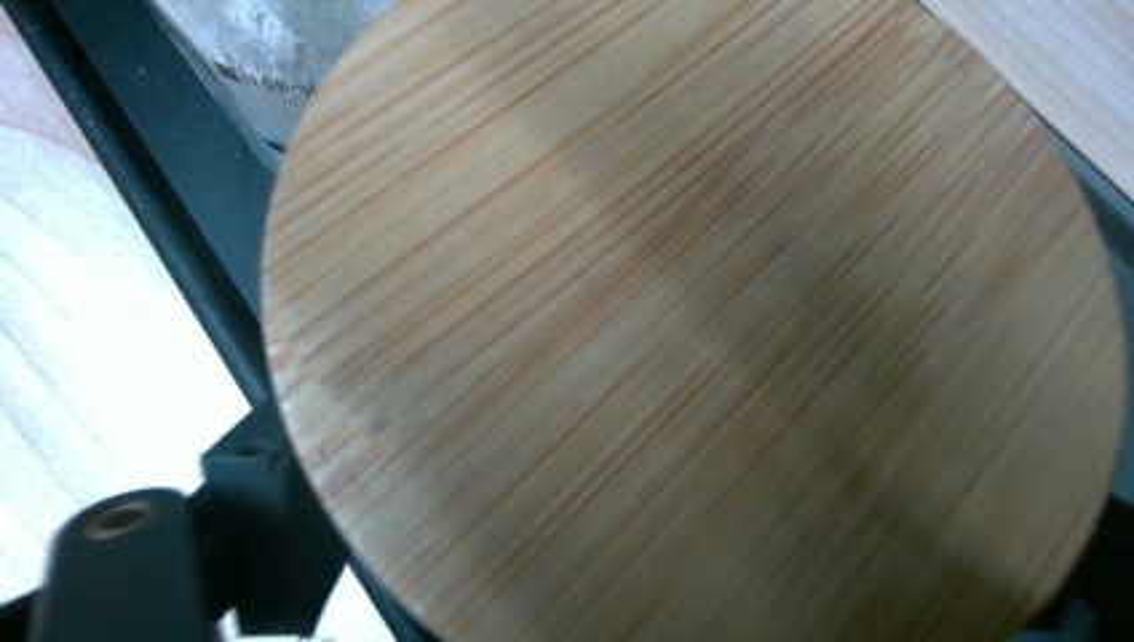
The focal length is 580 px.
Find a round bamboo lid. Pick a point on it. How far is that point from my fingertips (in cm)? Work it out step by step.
Where the fingertips would meet: pixel (611, 365), depth ≈ 11.2 cm
Round bamboo lid: pixel (696, 322), depth ≈ 4.0 cm
Forward = object depth - fingertip depth = 4.0 - 11.2 = -7.2 cm
Right of the fingertips ≈ 0.0 cm
Down from the fingertips ≈ -0.8 cm
Distance = sqrt(forward^2 + right^2 + down^2) = sqrt((-7.2)^2 + 0.0^2 + (-0.8)^2) = 7.2 cm
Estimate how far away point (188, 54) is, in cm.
9.9
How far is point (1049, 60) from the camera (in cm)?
17.8
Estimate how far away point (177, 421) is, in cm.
13.3
